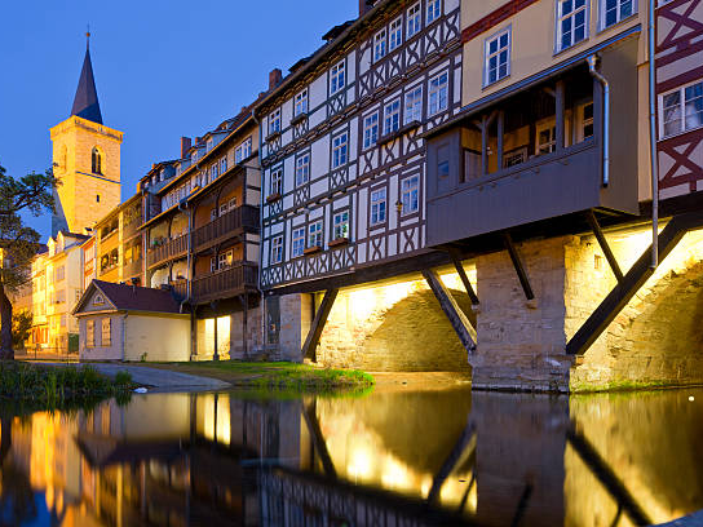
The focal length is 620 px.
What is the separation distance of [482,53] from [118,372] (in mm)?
12152

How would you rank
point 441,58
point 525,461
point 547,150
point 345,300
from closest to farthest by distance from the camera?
point 525,461 < point 547,150 < point 441,58 < point 345,300

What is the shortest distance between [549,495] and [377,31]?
18.0 metres

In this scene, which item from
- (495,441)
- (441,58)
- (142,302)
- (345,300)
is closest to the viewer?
(495,441)

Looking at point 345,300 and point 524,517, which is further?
point 345,300

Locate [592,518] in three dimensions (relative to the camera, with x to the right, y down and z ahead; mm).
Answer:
(1456, 1542, 3711)

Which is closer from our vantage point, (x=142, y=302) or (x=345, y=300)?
(x=345, y=300)

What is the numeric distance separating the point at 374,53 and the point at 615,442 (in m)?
16.1

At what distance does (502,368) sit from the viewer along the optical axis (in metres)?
14.2

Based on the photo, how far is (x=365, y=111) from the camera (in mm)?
20231

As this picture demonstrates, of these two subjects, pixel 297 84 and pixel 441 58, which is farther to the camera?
pixel 297 84

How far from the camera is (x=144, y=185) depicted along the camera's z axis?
147 ft

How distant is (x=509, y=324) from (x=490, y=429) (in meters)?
6.60

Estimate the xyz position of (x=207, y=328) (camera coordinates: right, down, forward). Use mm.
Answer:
(-7679, 3479, 32958)

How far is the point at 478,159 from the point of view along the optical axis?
15007mm

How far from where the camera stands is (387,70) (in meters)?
19.2

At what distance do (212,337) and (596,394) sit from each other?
23.8 metres

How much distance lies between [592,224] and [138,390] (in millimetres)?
10929

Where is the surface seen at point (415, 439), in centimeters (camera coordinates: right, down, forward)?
(71, 196, 686)

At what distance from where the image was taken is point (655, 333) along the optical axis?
13.4 meters

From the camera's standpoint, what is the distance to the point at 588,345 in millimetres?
12279

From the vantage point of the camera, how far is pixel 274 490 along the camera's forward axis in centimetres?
447

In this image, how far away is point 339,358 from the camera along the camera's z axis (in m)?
22.1
